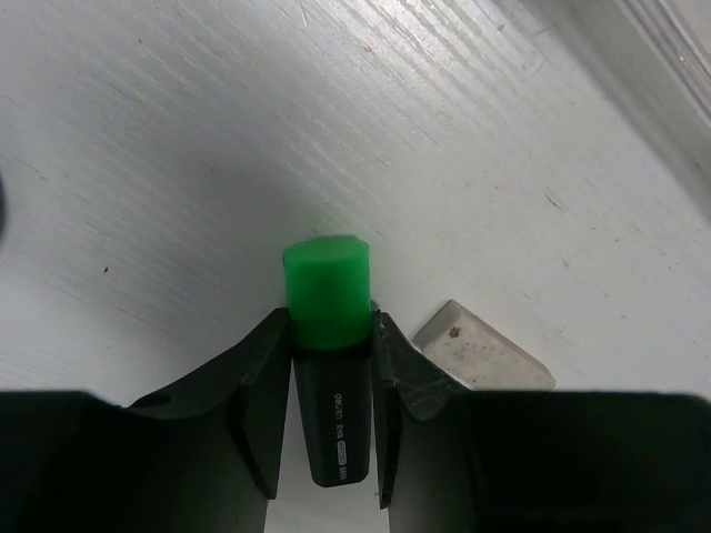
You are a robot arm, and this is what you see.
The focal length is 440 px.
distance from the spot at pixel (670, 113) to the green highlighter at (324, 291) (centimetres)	12
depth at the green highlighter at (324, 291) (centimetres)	13
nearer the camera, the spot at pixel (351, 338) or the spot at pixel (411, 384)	spot at pixel (411, 384)
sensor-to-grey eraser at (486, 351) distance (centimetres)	15
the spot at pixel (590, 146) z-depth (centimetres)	13
